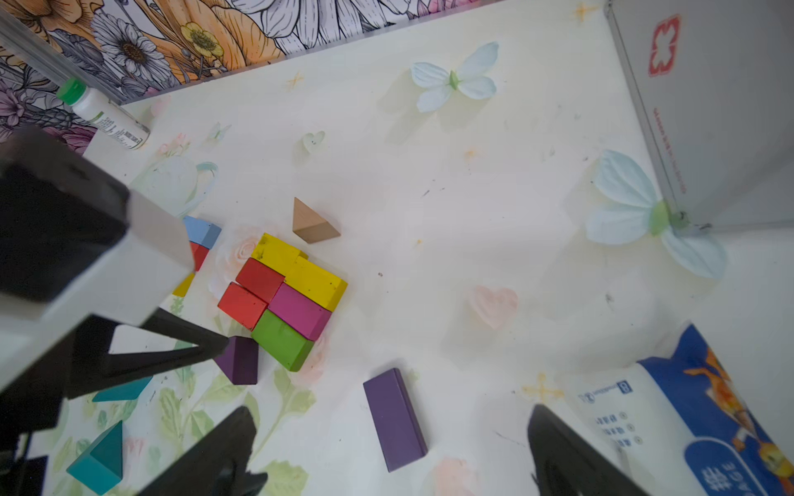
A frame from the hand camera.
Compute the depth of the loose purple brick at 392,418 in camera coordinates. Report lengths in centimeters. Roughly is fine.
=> Roughly 21 centimeters from the viewpoint.
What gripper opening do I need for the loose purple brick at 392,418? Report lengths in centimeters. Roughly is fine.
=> Looks like 3 centimeters.
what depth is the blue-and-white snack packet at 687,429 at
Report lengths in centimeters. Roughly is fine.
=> Roughly 14 centimeters.
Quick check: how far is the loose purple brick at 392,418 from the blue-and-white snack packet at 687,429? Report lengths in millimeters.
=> ~168 millimeters
